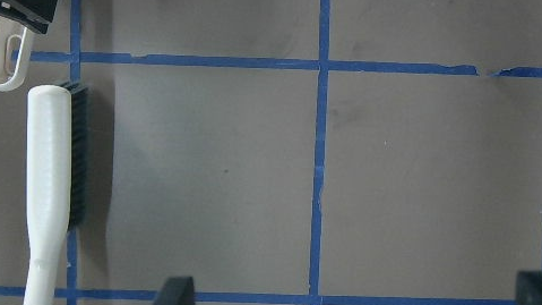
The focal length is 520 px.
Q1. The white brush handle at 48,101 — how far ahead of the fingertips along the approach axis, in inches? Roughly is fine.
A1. Close to 12 inches.

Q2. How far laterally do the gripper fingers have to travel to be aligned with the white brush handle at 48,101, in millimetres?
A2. My estimate is 247 millimetres left.

